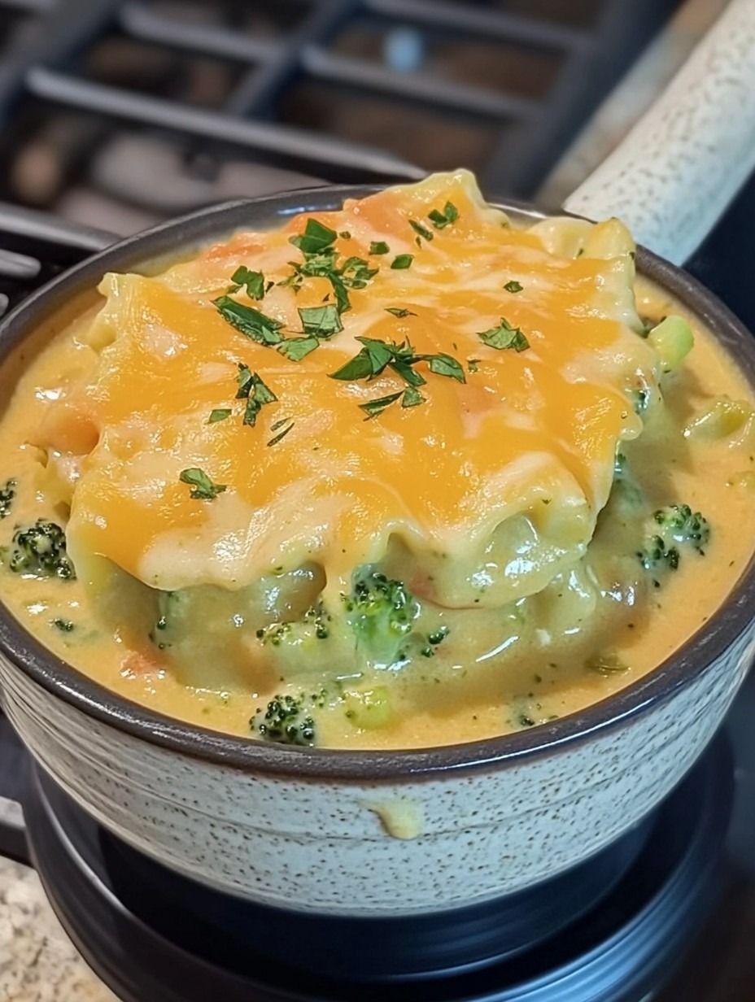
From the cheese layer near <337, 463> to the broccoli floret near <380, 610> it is 3.1 cm.
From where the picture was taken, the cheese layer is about 39.6 cm away.
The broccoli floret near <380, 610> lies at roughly 39.0 cm from the camera.
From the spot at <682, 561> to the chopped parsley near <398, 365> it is 7.4 cm.
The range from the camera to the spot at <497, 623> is 40.4 cm.
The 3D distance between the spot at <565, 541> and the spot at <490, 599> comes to 2.0 cm.
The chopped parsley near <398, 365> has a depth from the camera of 41.2 cm.
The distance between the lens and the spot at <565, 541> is 40.2 cm.
